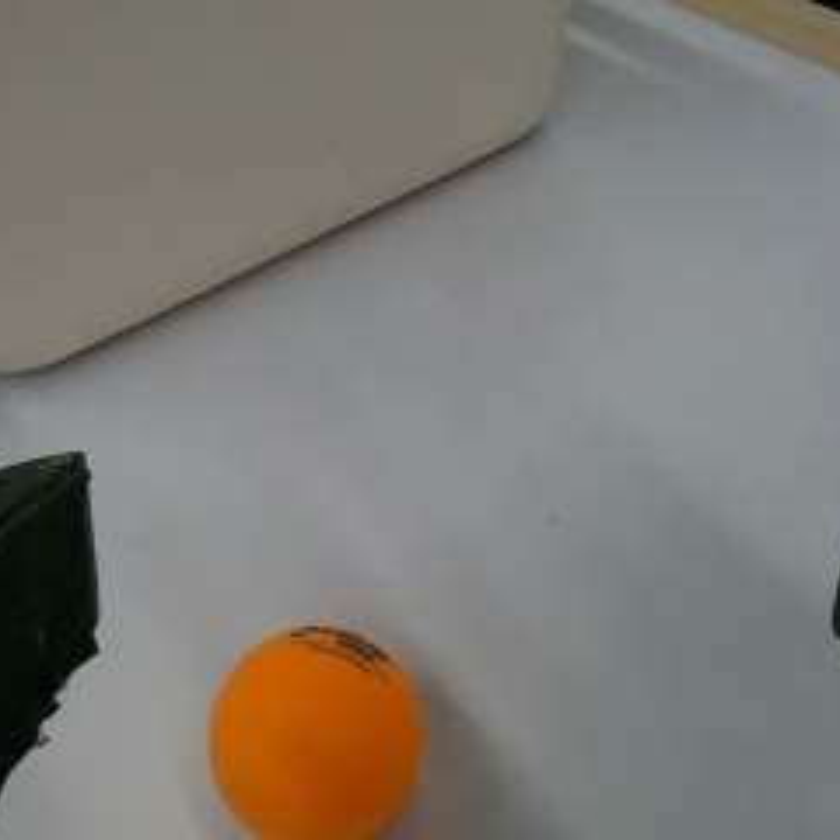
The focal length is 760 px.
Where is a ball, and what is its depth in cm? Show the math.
Position in the image: (316, 733)
Edge pixels: (208, 733), (421, 733)
Apparent size = 421 − 208 = 213 px
Real size ≈ 3.9 cm
Distance = focal length × real size ÷ apparent size = 760 × 3.9 ÷ 213 = 13.9 cm
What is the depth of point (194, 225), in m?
0.23
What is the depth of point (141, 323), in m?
0.25
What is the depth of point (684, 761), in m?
0.16
